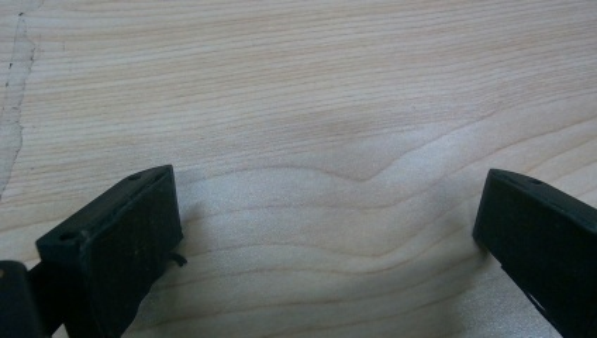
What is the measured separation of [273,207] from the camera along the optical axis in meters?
0.117

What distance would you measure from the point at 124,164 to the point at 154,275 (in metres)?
0.061

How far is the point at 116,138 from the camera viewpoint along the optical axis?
123 mm

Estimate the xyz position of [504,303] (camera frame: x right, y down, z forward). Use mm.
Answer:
(75, 49, 111)

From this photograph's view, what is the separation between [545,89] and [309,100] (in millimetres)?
113

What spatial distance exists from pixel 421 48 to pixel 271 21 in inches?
2.93

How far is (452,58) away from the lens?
14.7cm

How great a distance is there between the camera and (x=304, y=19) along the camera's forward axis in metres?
0.150

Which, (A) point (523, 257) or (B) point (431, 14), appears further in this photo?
(B) point (431, 14)

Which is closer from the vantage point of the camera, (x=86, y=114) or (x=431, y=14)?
(x=86, y=114)

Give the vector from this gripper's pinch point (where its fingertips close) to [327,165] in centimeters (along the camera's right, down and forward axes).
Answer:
(0.2, -0.9, 1.1)

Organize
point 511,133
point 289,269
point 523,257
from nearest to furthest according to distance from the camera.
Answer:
1. point 523,257
2. point 289,269
3. point 511,133

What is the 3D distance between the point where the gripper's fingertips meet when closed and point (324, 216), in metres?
0.011

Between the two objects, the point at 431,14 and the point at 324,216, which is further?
the point at 431,14

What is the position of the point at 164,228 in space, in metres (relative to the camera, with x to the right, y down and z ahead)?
(-0.036, 0.016, 0.081)

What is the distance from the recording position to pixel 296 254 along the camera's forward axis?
0.367ft

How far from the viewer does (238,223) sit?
0.376ft

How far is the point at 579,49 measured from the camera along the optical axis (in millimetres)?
153

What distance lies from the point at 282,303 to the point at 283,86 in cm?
8.9

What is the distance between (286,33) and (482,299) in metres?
0.139

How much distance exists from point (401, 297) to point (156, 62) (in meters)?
0.141

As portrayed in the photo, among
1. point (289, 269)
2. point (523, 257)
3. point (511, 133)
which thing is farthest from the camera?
point (511, 133)

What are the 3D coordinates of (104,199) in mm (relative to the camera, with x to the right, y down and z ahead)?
(-44, 7, 69)

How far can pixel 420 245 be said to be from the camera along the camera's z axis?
115mm

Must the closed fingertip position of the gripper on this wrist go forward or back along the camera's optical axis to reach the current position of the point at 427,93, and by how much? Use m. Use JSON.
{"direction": "forward", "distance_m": 0.025}

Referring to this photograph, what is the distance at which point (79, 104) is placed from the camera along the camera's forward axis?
0.420 feet

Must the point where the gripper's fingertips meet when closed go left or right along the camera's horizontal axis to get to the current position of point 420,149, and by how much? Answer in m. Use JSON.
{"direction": "right", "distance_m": 0.042}
